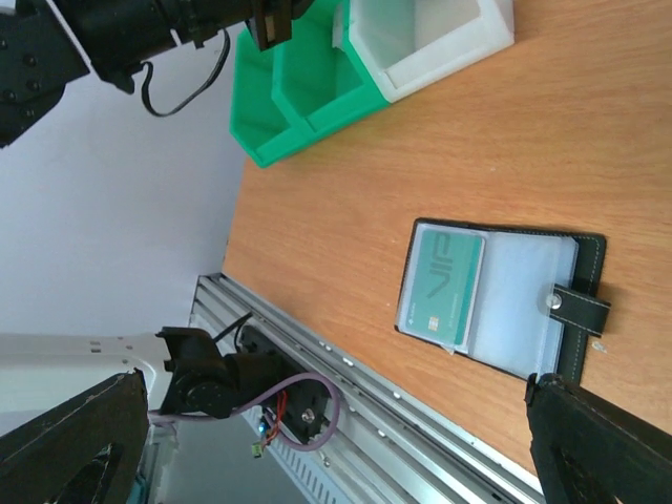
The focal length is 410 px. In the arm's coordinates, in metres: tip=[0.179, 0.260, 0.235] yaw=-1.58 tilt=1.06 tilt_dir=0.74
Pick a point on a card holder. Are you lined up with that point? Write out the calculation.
Card holder: pixel (504, 300)
Going straight down, the gripper lands at: (643, 369)
Error right in the picture ≈ -0.072 m
Error up in the picture ≈ 0.045 m
Picture right, in the arm's axes = (cos(yaw), sin(yaw)) = (cos(-1.58), sin(-1.58)) = (-0.009, -1.000)
Picture up, in the arm's axes = (-sin(yaw), cos(yaw)) = (1.000, -0.009)
Move = error right × picture right + error up × picture up = -0.072 × (-0.009, -1.000) + 0.045 × (1.000, -0.009) = (0.046, 0.072) m
Target = tip + move = (0.179, 0.260) + (0.046, 0.072) = (0.225, 0.332) m
Distance to move = √(0.046² + 0.072²) = 0.085 m
Lined up (within 0.02 m)? 0.085 ≥ 0.02, so no
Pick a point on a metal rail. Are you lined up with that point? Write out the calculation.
Metal rail: pixel (347, 368)
Going straight down, the gripper lands at: (643, 369)
Error right in the picture ≈ -0.260 m
Error up in the picture ≈ -0.006 m
Picture right, in the arm's axes = (cos(yaw), sin(yaw)) = (cos(-1.58), sin(-1.58)) = (-0.009, -1.000)
Picture up, in the arm's axes = (-sin(yaw), cos(yaw)) = (1.000, -0.009)
Move = error right × picture right + error up × picture up = -0.260 × (-0.009, -1.000) + (-0.006) × (1.000, -0.009) = (-0.004, 0.260) m
Target = tip + move = (0.179, 0.260) + (-0.004, 0.260) = (0.175, 0.520) m
Distance to move = √((-0.004)² + 0.260²) = 0.260 m
Lined up (within 0.02 m)? 0.260 ≥ 0.02, so no
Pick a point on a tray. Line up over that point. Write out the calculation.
Tray: pixel (284, 106)
Going straight down, the gripper lands at: (643, 369)
Error right in the picture ≈ -0.274 m
Error up in the picture ≈ 0.274 m
Picture right, in the arm's axes = (cos(yaw), sin(yaw)) = (cos(-1.58), sin(-1.58)) = (-0.009, -1.000)
Picture up, in the arm's axes = (-sin(yaw), cos(yaw)) = (1.000, -0.009)
Move = error right × picture right + error up × picture up = -0.274 × (-0.009, -1.000) + 0.274 × (1.000, -0.009) = (0.276, 0.272) m
Target = tip + move = (0.179, 0.260) + (0.276, 0.272) = (0.455, 0.532) m
Distance to move = √(0.276² + 0.272²) = 0.388 m
Lined up before the move (within 0.02 m)? 0.388 ≥ 0.02, so no
